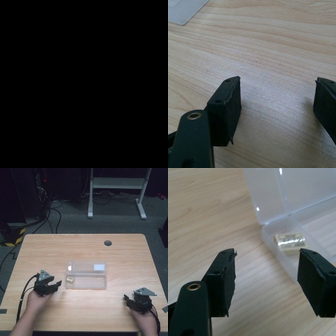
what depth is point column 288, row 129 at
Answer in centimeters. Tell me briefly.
About 10.1 cm.

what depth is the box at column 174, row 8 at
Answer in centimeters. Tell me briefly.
About 17.1 cm.

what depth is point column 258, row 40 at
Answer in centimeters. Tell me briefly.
About 14.1 cm.

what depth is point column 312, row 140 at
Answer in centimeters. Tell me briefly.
About 9.6 cm.

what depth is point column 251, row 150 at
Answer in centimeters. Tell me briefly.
About 9.6 cm.

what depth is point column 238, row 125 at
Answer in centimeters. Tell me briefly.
About 10.5 cm.

